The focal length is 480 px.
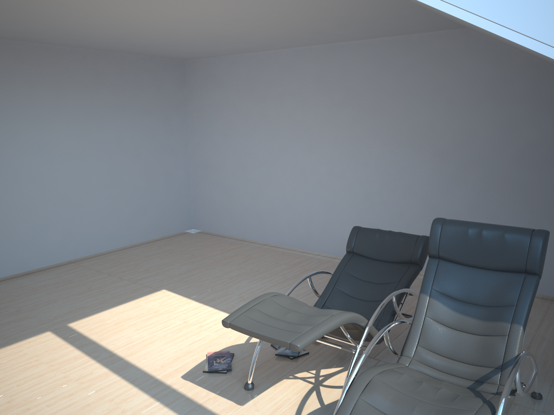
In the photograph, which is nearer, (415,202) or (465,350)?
(465,350)

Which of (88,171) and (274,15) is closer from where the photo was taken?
(274,15)

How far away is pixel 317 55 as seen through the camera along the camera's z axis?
6.49 m

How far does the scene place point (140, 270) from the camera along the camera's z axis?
250 inches

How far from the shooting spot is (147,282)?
5.89 meters

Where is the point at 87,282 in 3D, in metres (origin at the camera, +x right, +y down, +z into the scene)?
(-2.33, 0.93, 5.92)

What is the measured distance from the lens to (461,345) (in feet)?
10.1

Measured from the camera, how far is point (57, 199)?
6.49 m

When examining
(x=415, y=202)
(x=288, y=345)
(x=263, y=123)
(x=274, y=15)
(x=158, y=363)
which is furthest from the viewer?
(x=263, y=123)

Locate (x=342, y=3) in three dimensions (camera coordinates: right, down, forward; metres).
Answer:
(0.56, -1.75, 4.10)

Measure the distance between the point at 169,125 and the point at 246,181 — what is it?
1.62 m

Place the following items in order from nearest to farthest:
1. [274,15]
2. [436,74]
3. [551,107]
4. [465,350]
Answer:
[465,350], [274,15], [551,107], [436,74]

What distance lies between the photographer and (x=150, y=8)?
4.21 metres

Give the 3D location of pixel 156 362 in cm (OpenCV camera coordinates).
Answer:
(-100, 128, 397)

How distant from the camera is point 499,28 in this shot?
253cm

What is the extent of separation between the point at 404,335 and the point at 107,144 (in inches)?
195

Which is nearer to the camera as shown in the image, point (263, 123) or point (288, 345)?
point (288, 345)

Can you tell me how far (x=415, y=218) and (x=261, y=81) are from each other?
304cm

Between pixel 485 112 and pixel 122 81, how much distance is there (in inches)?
197

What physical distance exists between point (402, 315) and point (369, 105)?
126 inches

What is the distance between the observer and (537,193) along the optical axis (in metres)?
5.14

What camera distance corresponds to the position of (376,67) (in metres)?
6.01

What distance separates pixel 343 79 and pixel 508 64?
2.01m
